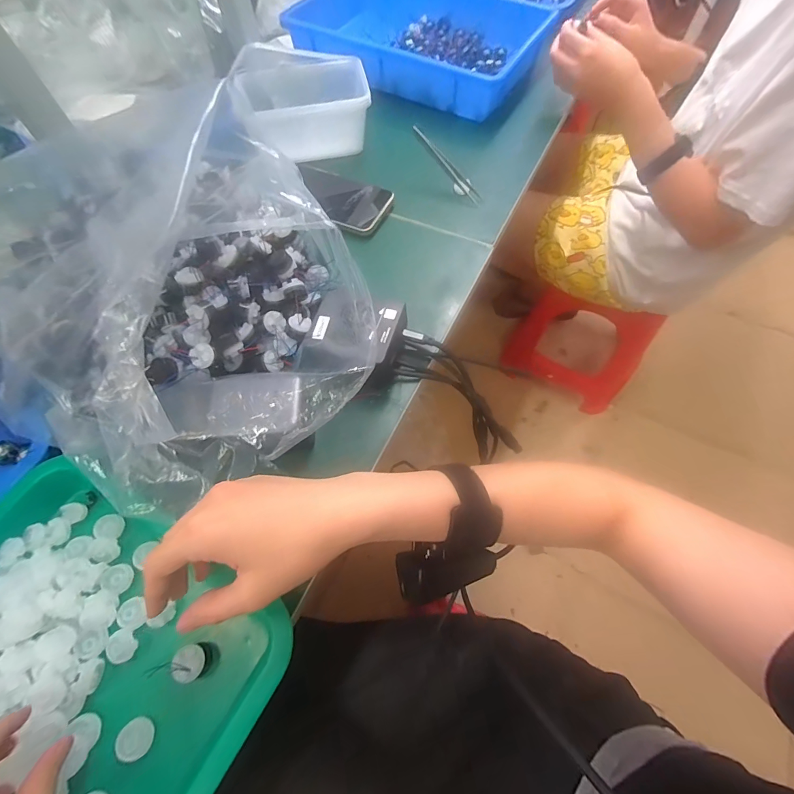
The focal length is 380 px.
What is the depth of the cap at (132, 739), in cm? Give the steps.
Edge pixels: (134, 718), (134, 762)
Physical size ≈ 2.8 cm
Size in pixels = 762 − 718 = 44 px
Depth = focal length × physical size / size in pixels = 380 × 2.8 / 44 = 24.2 cm
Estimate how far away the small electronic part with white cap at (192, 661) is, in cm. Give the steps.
Edge pixels: (170, 663), (212, 663)
Physical size ≈ 2.9 cm
Size in pixels = 212 − 170 = 42 px
Depth = focal length × physical size / size in pixels = 380 × 2.9 / 42 = 26.2 cm
